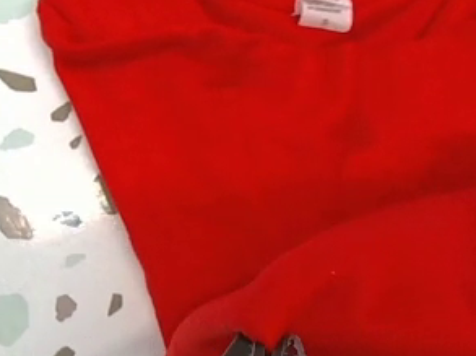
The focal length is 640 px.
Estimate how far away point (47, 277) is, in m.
0.263
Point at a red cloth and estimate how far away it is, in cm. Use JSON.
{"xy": [379, 192], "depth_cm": 30.6}
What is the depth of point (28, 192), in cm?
26.2
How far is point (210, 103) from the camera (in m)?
0.283
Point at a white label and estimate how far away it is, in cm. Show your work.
Pixel: (328, 13)
Edges: (294, 13), (351, 13)
Apparent span = 351 − 294 = 57 px
Actual span ≈ 2.7 cm
Depth = focal length × actual span / apparent span = 640 × 2.7 / 57 = 30.3 cm
